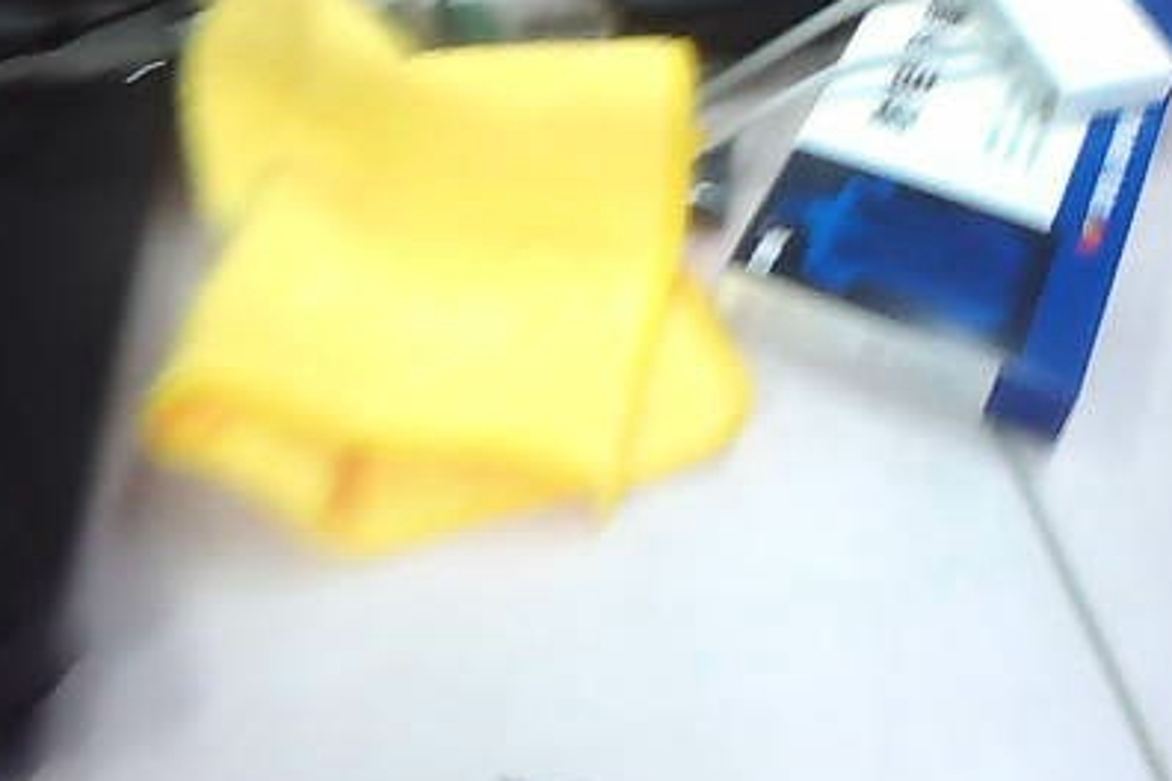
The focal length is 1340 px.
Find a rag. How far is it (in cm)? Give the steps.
Position in the image: (445, 247)
Endpoints: (436, 538), (485, 44)
Size in the image = sqrt((485 - 436)^2 + (538 - 44)^2) = 496 px
True size: about 12.1 cm
Distance from the camera = focal length * true size / size in the image = 1340 * 12.1 / 496 = 32.7 cm
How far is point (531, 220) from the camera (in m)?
0.35
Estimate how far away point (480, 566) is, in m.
0.32
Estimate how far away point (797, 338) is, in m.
0.36
